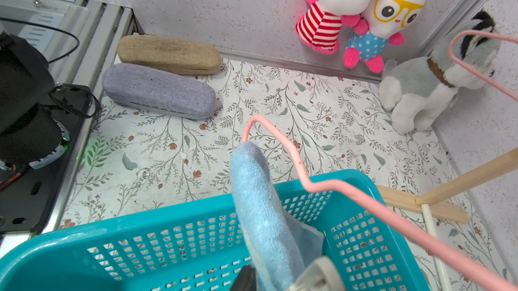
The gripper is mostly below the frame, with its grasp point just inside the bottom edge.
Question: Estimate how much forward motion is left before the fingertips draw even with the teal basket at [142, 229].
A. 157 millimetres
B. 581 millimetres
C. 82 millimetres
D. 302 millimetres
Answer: C

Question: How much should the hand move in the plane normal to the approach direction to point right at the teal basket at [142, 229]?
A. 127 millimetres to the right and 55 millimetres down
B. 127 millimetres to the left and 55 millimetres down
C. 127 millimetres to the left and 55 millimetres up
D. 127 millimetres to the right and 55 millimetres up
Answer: B

